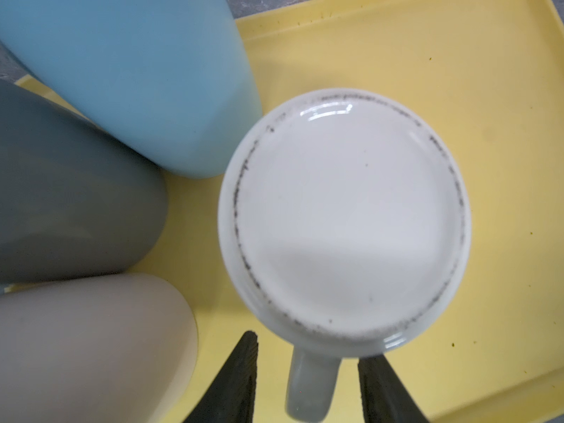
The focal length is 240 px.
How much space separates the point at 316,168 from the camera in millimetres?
72

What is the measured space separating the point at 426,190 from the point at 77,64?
0.12 meters

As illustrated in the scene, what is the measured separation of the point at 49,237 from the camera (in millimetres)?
102

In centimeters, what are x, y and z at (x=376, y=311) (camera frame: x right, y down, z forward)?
(2.6, 2.6, 6.3)

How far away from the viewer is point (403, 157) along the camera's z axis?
0.229ft

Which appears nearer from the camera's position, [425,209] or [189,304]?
[425,209]

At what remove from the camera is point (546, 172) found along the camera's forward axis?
0.14 meters

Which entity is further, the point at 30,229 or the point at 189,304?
the point at 189,304

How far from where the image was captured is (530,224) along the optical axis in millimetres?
137

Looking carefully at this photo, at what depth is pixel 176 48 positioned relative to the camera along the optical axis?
0.09m

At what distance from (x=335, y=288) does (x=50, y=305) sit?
9.5 centimetres

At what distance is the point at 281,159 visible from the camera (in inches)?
2.87

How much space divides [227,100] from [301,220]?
0.08 metres

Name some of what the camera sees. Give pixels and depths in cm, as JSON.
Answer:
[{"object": "yellow tray", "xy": [511, 183], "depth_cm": 14.1}, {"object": "grey cup", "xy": [54, 183], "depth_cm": 9.8}, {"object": "matte blue cup", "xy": [145, 72], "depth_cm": 8.8}, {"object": "beige cup", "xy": [72, 347], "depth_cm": 8.4}]

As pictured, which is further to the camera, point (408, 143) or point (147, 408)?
point (147, 408)

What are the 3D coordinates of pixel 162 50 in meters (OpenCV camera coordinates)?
(-0.040, -0.051, 0.085)

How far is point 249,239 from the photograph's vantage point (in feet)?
0.23

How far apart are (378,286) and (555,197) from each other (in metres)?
0.17
